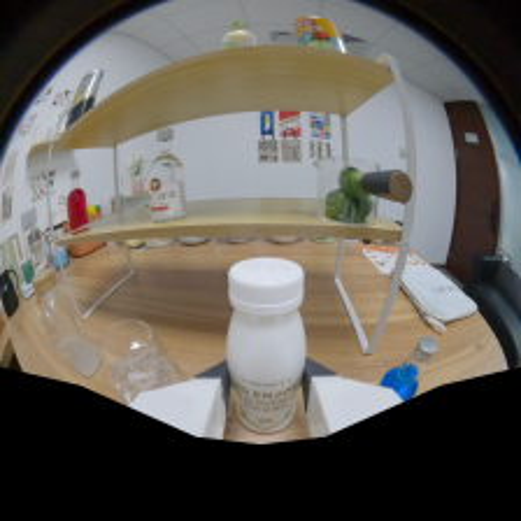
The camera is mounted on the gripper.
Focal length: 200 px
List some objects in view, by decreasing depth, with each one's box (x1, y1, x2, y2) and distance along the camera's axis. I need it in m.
red object: [279, 109, 302, 140], 1.593 m
clear glass bottle: [147, 133, 186, 221], 0.165 m
clear drinking glass: [316, 158, 379, 223], 0.154 m
green vegetable: [337, 198, 356, 223], 0.153 m
green vegetable: [326, 188, 347, 219], 0.153 m
green vegetable: [358, 195, 372, 223], 0.145 m
green vegetable: [337, 167, 367, 198], 0.140 m
clear drinking glass: [100, 319, 184, 402], 0.126 m
clear glass bottle: [381, 337, 437, 400], 0.109 m

